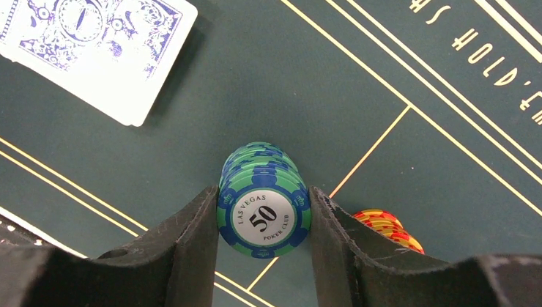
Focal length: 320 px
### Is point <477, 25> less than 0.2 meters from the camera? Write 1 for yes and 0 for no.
1

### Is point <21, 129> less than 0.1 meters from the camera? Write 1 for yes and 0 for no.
0

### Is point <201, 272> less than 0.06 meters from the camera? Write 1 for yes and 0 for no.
0

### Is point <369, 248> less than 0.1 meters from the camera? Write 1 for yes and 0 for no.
1

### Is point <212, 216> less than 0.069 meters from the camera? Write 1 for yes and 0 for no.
0

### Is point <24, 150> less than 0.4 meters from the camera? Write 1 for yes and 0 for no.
1

